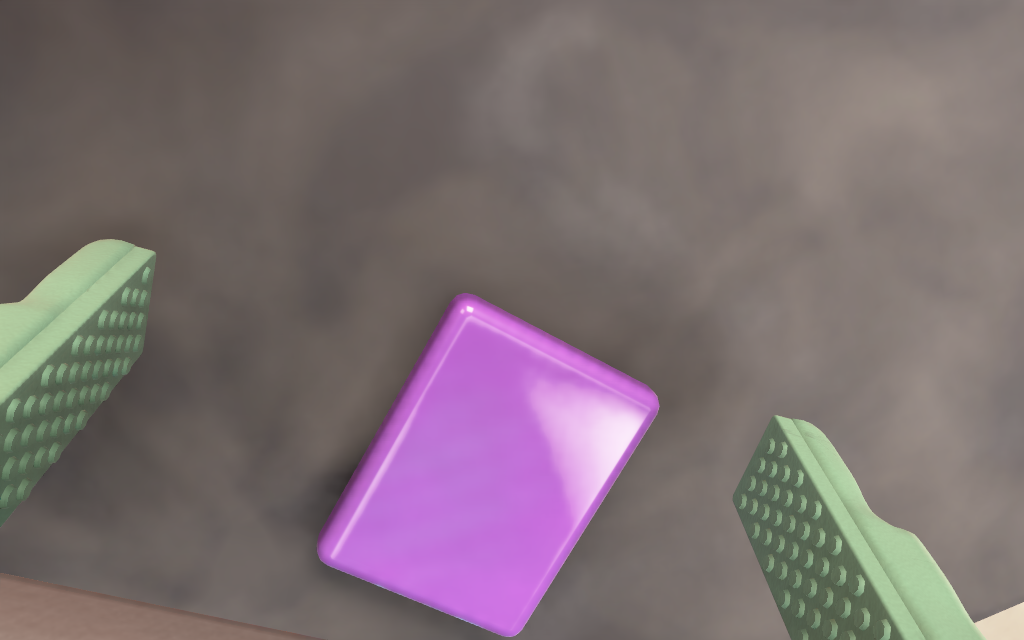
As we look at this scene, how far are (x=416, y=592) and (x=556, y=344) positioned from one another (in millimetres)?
58

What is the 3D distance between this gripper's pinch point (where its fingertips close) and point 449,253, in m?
0.028

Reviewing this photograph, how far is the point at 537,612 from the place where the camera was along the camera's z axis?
0.625ft

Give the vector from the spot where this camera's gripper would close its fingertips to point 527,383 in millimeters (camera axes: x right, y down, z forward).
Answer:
(11, 1, 12)

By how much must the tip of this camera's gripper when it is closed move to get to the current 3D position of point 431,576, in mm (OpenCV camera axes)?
(-8, 41, 20)

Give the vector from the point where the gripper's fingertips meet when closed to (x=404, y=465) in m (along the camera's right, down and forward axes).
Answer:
(-0.013, 0.017, 0.013)

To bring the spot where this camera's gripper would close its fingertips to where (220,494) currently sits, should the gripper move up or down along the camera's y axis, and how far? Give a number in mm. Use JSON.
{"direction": "down", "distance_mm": 24}

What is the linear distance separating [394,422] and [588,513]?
0.146ft

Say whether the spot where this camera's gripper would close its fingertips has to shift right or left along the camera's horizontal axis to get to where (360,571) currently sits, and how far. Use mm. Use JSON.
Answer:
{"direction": "left", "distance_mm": 22}

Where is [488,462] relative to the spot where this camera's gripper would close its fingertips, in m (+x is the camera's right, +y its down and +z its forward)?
(0.003, 0.017, 0.016)

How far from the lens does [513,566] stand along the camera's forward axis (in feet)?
0.574

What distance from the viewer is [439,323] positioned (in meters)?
0.164

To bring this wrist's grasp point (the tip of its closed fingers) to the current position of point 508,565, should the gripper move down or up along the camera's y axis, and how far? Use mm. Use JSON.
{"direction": "down", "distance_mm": 39}

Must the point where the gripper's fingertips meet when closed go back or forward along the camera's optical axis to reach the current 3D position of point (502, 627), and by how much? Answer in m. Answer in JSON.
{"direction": "forward", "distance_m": 0.027}

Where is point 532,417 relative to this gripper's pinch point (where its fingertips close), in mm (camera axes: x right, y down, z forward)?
(12, 8, 14)

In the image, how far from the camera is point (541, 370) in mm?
164

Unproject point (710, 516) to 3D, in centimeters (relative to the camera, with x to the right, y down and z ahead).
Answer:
(4.4, 4.4, 19.1)

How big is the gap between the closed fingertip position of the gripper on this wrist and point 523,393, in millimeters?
17

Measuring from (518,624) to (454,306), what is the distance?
0.230 ft

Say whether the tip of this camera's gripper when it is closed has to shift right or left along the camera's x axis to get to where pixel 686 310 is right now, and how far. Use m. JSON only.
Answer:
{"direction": "right", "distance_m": 0.044}
